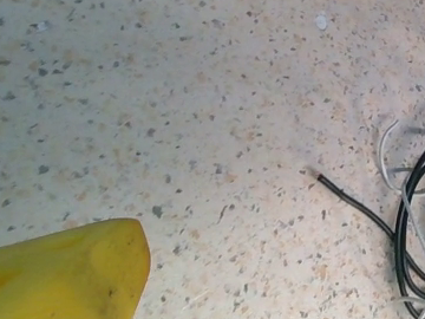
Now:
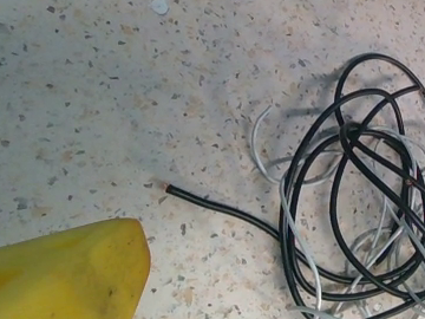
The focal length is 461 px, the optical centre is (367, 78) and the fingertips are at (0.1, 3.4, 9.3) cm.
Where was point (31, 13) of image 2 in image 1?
[236, 15]
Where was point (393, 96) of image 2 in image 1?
out of view
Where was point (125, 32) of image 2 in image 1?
[296, 40]
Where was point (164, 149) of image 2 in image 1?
[315, 143]
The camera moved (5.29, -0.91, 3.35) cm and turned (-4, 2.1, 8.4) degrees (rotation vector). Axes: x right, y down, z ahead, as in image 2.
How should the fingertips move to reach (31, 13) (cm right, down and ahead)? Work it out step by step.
In image 1: (236, 15)
Lens distortion: small
With the camera's turn undone = (236, 15) rotated by (4, -2.1, -8.4) degrees = (206, 3)
Shift in x = 206 - 31 = 175 px
Pixels from centre = 206 - 367 = -161 px
Depth = (focal length × move right - pixels from centre × move ahead) / shift = (461 × 5.29 - (-161) × 3.35) / 175 = (2438.69 - (-539.35)) / 175 = 2978.04 / 175 = 17.0 cm
Right of the camera ≈ -12.6 cm
Down from the camera ≈ -2.4 cm
From the fingertips = (right, down, depth) - fingertips = (-12.6, -2.4, 17.0) - (0.1, 3.4, 9.3) = (-12.7, -5.8, 7.7) cm
Is that point where the fingertips would close? no
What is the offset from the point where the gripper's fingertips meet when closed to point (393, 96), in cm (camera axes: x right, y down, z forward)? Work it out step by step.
In image 1: out of view, so can't triangulate
Estimated depth ≈ 25.0 cm
Right of the camera = (x - centre x) × depth / focal length = (393 - 367) × 25.0 / 461 = 1.4 cm
Down from the camera = (y - centre y) × depth / focal length = (96 - 78) × 25.0 / 461 = 1.0 cm
From the fingertips = (right, down, depth) - fingertips = (1.4, 1.0, 25.0) - (0.1, 3.4, 9.3) = (1.3, -2.4, 15.7) cm
Is that point where the fingertips would close? no
